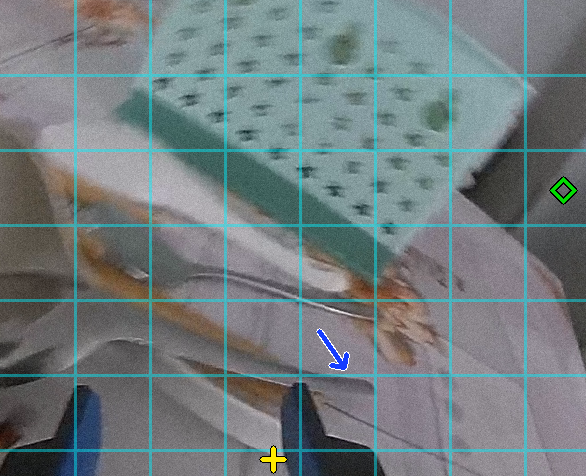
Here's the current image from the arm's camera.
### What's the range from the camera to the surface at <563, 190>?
63.3 inches

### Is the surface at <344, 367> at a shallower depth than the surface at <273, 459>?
nope

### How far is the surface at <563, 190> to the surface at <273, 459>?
67.1 inches

